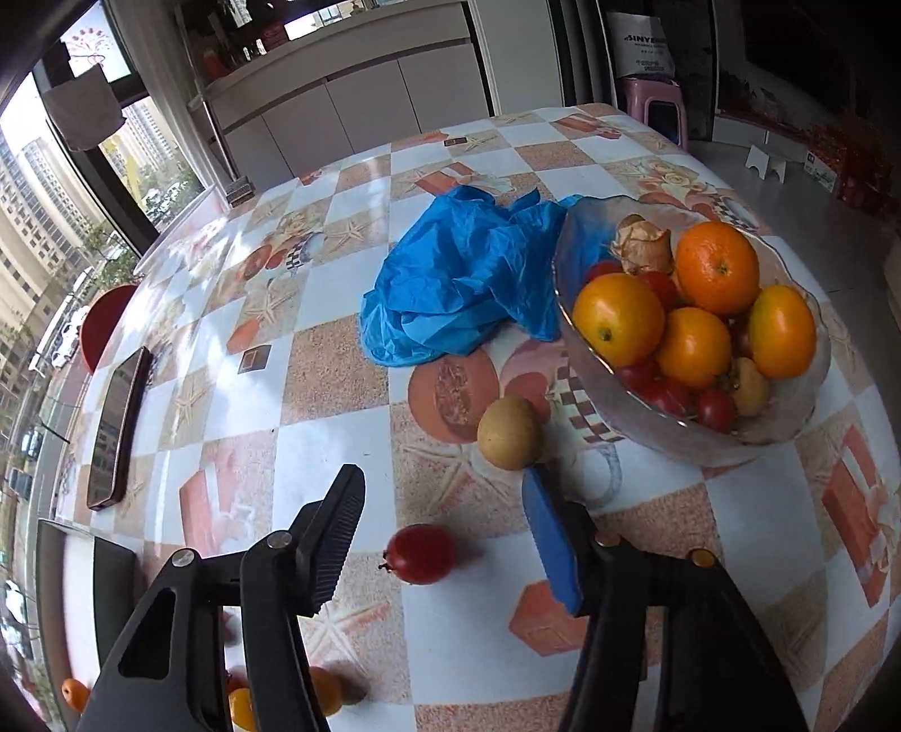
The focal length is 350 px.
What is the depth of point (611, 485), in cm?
11.8
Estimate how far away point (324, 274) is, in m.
0.230
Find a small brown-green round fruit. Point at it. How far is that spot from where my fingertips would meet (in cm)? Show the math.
Where the fingertips would meet: at (444, 480), depth: about 12.9 cm
Small brown-green round fruit: at (511, 438), depth: about 11.6 cm
Forward = object depth - fingertip depth = 11.6 - 12.9 = -1.3 cm
Right of the fingertips: about 2.3 cm
Down from the fingertips: about -1.8 cm
Total distance = sqrt(forward^2 + right^2 + down^2) = sqrt((-1.3)^2 + 2.3^2 + (-1.8)^2) = 3.2 cm
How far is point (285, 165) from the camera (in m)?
1.139
